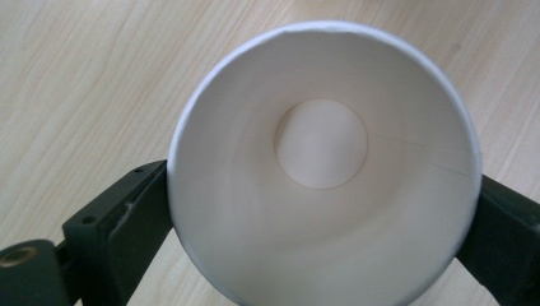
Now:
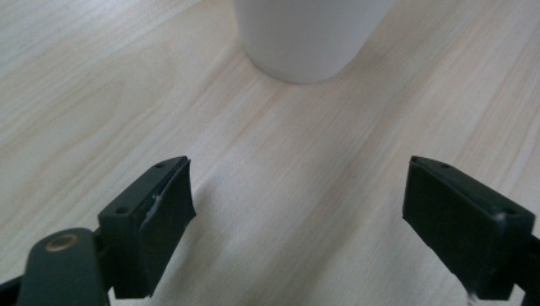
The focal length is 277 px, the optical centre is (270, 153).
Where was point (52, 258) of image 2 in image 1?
on the gripper
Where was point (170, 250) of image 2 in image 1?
on the gripper
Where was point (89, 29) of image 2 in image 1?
hidden
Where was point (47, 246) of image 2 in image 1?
on the gripper
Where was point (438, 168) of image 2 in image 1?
on the gripper
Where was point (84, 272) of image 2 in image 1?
on the gripper
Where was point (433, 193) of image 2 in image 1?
on the gripper
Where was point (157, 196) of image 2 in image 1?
on the gripper
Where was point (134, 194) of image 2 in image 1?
on the gripper
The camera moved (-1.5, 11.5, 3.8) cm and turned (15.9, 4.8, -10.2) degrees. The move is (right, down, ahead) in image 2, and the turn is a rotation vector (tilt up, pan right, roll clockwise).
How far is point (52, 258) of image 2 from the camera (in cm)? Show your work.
Match in image 1: it moves with the camera, so can't triangulate
Depth by eye ~ 5.5 cm
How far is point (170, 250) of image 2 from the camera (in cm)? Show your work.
Match in image 1: it moves with the camera, so can't triangulate
Depth by eye ~ 8.0 cm
